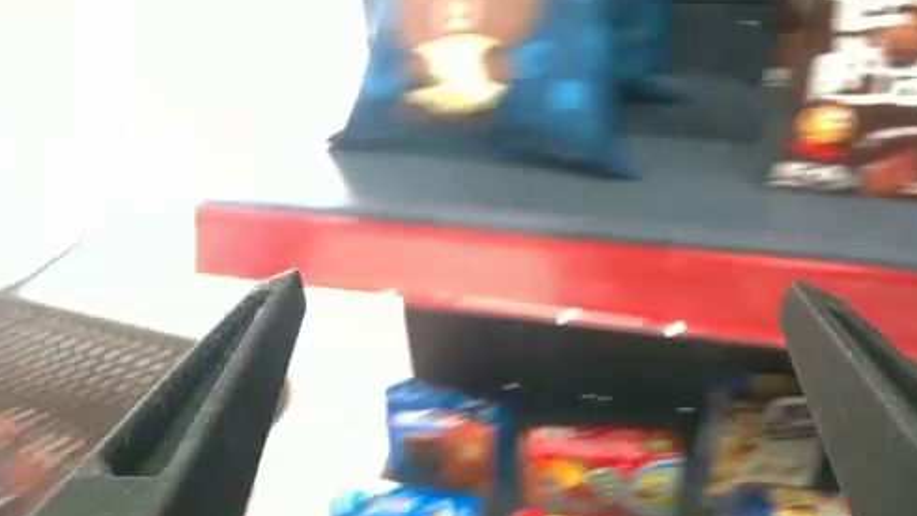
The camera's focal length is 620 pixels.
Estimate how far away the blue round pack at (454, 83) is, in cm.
34.6
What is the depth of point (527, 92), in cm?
32.4
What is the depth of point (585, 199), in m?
0.328
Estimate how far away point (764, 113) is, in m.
0.432
